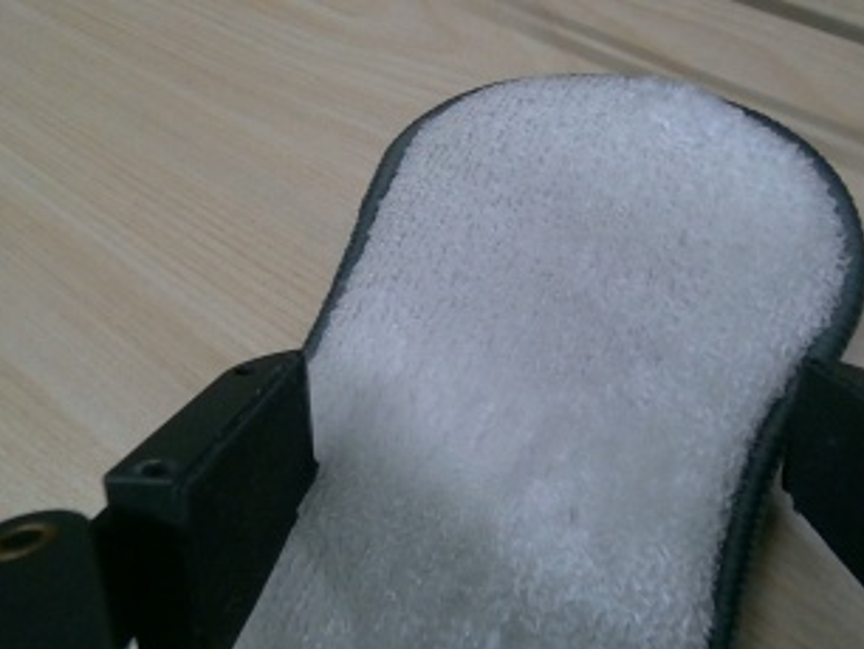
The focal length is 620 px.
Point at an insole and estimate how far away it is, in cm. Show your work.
Pixel: (602, 275)
Opposite edges: (318, 326), (762, 494)
Span in pixels = √((762 - 318)² + (494 - 326)²) = 475 px
True span ≈ 7.8 cm
Distance = focal length · true span / span in pixels = 620 · 7.8 / 475 = 10.2 cm
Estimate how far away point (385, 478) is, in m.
0.096
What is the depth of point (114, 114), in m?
0.166
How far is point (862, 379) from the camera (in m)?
0.080
